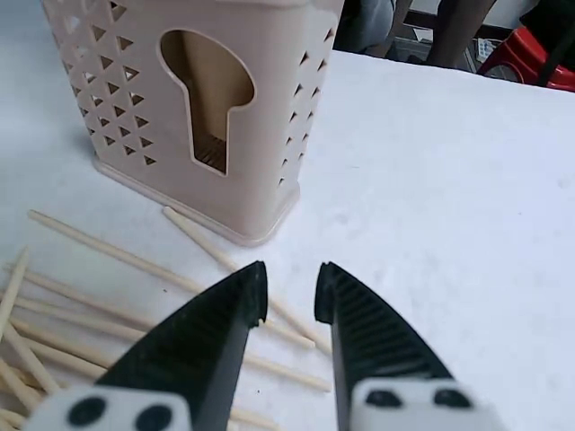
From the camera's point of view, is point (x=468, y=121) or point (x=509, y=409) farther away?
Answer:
point (x=468, y=121)
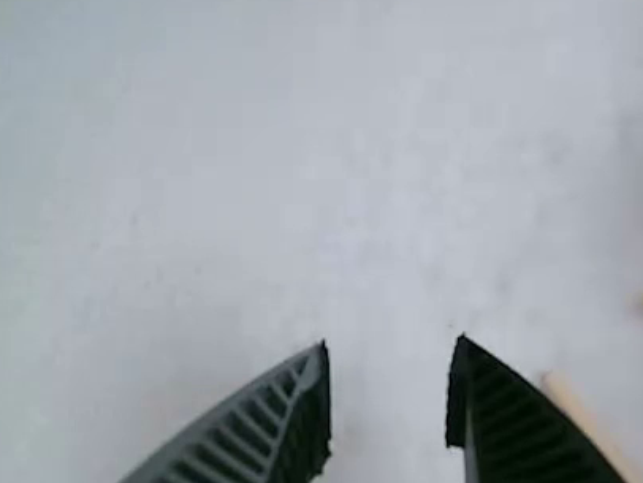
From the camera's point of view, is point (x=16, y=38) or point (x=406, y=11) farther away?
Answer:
point (x=16, y=38)
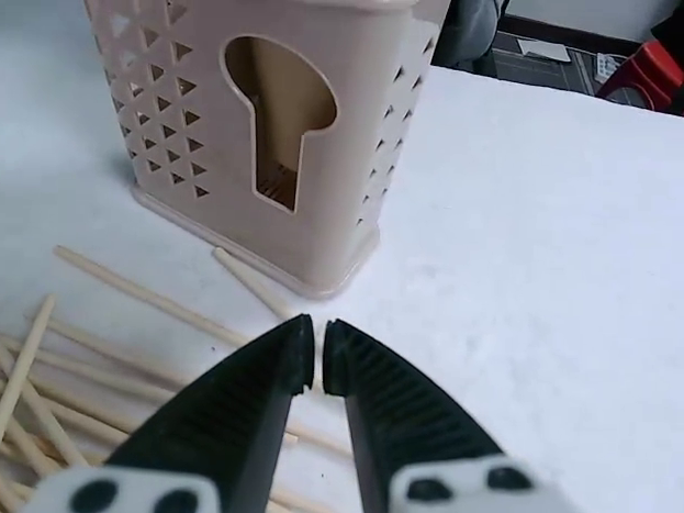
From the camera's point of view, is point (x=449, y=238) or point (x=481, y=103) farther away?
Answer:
point (x=481, y=103)
